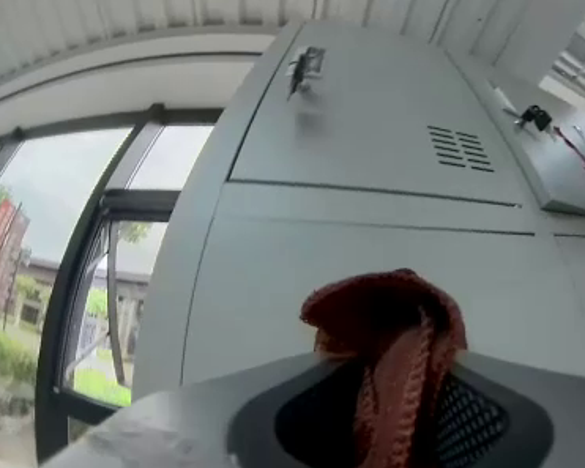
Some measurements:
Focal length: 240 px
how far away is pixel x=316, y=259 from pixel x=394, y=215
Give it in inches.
2.5 in
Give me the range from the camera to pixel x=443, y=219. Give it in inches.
5.9 in
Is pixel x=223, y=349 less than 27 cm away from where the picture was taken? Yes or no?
yes
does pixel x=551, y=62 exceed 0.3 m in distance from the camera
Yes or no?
yes
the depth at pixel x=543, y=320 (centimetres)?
10.2 cm
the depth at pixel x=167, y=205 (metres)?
1.062 m
